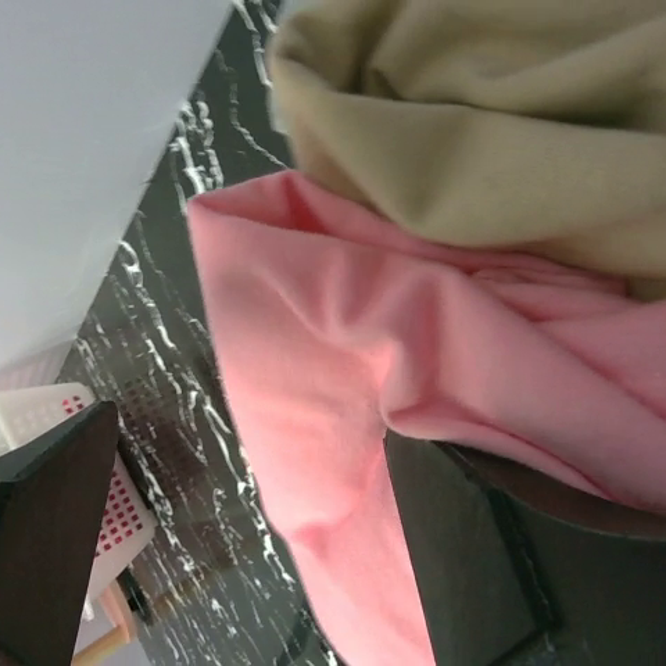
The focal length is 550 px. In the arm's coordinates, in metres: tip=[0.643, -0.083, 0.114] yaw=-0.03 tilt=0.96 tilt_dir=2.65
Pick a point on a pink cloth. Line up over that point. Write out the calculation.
Pink cloth: at (354, 326)
Spot straight below the gripper: (264, 401)
Error right in the image ~ 0.026 m
Error up in the image ~ 0.033 m
Image right, in the arm's axes = (cos(yaw), sin(yaw)) = (cos(-0.03), sin(-0.03)) = (1.000, -0.030)
Image up, in the arm's axes = (-sin(yaw), cos(yaw)) = (0.030, 1.000)
Move = error right * image right + error up * image up = 0.026 * (1.000, -0.030) + 0.033 * (0.030, 1.000) = (0.027, 0.032) m
Target = tip + move = (0.643, -0.083) + (0.027, 0.032) = (0.670, -0.051) m
Length of the move = sqrt(0.027**2 + 0.032**2) = 0.042 m
Lined up before the move (within 0.02 m)? 0.042 >= 0.02, so no
